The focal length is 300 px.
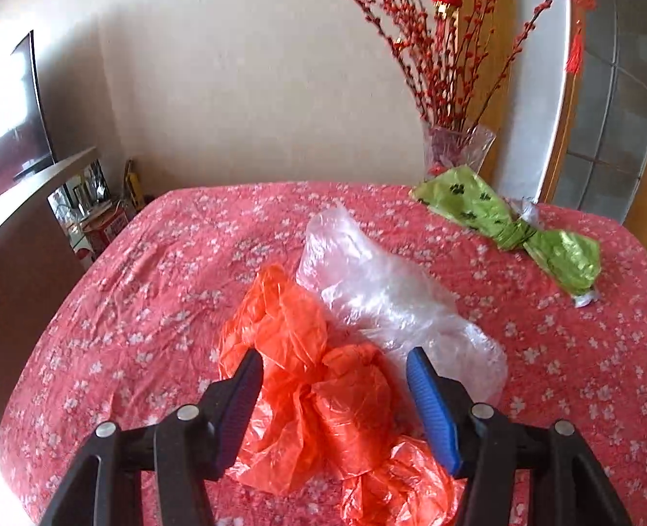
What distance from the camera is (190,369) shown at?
0.517 ft

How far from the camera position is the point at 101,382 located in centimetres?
14.2

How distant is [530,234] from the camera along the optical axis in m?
0.21

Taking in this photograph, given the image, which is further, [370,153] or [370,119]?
[370,153]

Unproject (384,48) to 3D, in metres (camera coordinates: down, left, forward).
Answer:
(-0.545, -0.144, 0.598)

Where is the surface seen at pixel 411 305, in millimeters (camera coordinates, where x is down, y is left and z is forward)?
(21, -45, 146)

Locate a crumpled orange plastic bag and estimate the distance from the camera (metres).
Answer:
(318, 401), 0.115 metres

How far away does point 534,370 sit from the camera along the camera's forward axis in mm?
141

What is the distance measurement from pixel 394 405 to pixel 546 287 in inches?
6.87

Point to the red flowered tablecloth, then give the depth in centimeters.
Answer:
(119,314), 19.3 centimeters

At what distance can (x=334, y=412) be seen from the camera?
0.362 ft

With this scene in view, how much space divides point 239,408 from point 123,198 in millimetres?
1057

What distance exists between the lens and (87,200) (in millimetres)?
805

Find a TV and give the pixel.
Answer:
(3, 135)

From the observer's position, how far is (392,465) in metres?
0.10

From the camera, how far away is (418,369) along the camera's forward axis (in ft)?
0.32

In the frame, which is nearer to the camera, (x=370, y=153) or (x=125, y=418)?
(x=125, y=418)

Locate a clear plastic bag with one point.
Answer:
[386, 290]

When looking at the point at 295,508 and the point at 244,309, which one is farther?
the point at 244,309

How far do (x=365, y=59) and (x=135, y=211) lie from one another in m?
0.84

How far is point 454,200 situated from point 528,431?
260mm
